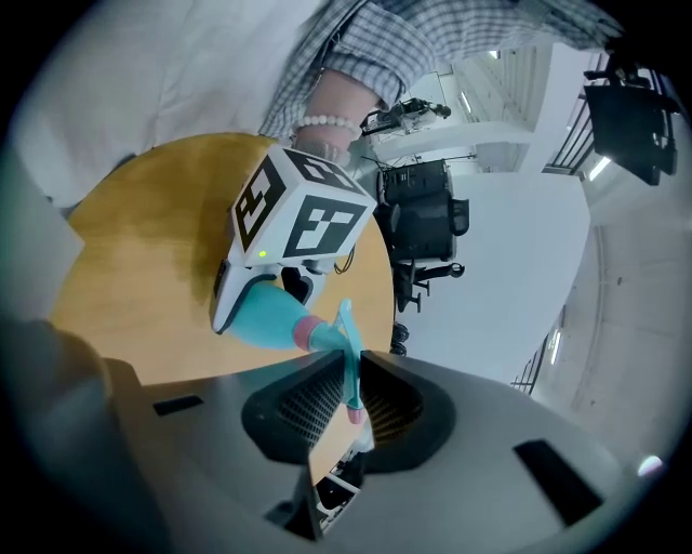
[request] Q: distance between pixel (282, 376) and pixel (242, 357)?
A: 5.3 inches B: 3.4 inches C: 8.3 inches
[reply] C
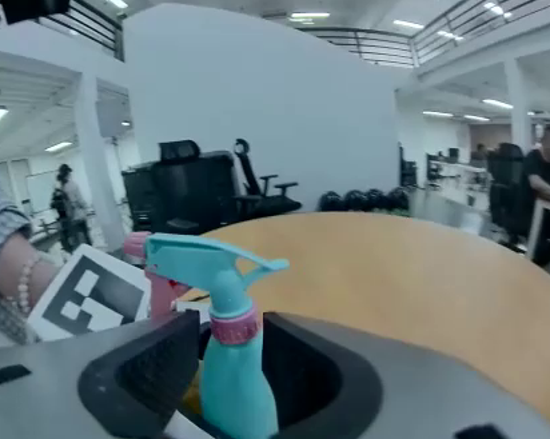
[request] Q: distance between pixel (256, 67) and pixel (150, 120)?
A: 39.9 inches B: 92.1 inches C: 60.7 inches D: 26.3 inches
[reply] C
